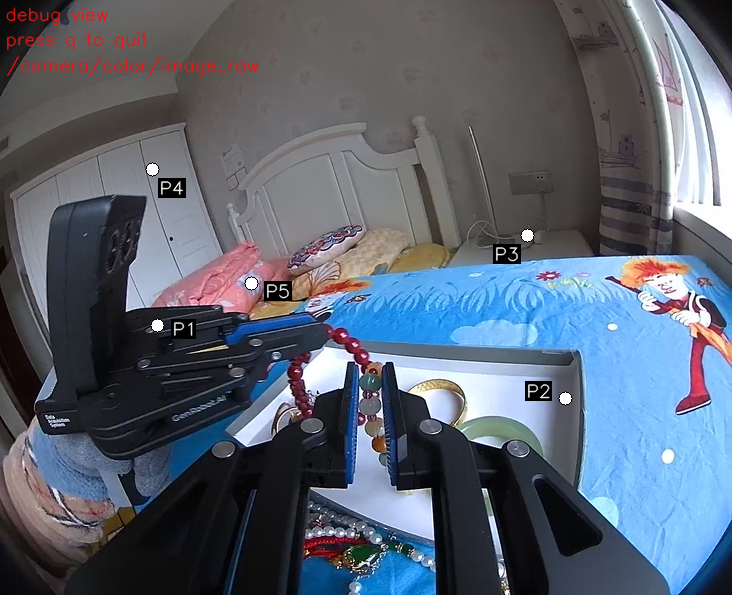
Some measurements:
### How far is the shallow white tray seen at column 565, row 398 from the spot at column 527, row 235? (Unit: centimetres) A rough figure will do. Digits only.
97

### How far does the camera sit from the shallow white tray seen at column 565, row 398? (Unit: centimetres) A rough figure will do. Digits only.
18

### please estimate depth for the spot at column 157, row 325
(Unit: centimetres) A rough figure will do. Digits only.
14

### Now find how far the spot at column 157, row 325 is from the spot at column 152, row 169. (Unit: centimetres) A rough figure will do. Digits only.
246

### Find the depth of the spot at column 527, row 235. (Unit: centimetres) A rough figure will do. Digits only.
96

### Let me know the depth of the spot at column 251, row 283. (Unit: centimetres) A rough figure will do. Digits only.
123

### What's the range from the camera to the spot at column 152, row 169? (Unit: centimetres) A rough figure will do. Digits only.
161

